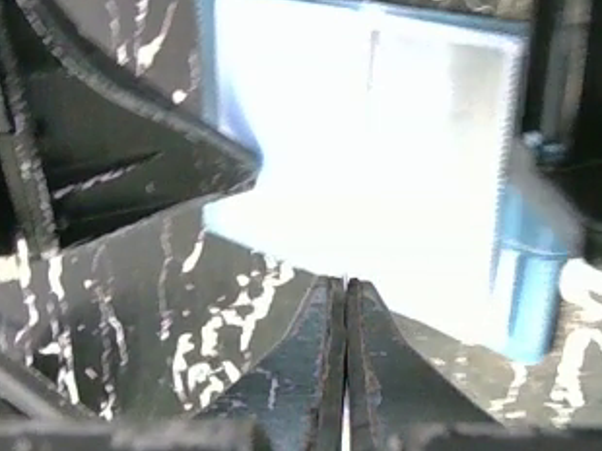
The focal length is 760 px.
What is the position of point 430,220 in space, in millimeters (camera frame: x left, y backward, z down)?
(-41, -239, -2)

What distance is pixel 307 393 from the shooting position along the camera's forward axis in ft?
0.295

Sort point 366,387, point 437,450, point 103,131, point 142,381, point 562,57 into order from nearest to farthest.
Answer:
point 437,450
point 366,387
point 562,57
point 103,131
point 142,381

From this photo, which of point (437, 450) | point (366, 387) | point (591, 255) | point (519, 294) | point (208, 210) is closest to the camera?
point (437, 450)

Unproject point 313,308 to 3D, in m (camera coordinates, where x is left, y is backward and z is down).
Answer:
(-0.002, -0.125, 0.013)

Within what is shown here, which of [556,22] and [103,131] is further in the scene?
[103,131]

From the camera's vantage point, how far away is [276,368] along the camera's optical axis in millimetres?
99

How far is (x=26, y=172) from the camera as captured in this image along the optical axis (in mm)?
242

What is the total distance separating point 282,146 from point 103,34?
0.418 ft

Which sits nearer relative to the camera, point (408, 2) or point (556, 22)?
point (556, 22)

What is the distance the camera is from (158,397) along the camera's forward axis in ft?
1.289

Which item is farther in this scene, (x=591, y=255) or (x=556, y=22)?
(x=556, y=22)

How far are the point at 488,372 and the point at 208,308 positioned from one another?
0.463 feet

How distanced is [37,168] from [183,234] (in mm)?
112

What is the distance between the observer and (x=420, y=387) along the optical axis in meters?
0.090

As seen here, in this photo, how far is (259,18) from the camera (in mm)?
272

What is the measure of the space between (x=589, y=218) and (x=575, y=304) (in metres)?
0.093

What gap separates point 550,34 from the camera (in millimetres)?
178

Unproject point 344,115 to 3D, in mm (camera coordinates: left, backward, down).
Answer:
(-15, -257, -37)

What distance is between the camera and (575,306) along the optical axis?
0.230 metres

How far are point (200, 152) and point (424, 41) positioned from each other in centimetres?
9.3

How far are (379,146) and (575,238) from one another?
10.9 cm

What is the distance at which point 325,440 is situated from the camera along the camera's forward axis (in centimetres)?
7.5
